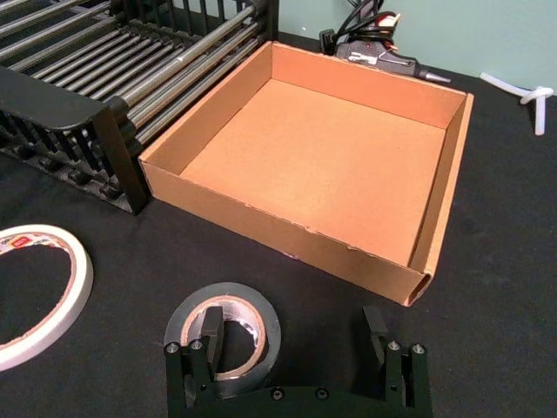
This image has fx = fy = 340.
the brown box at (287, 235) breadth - 200 millimeters
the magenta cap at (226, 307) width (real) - no magenta cap in view
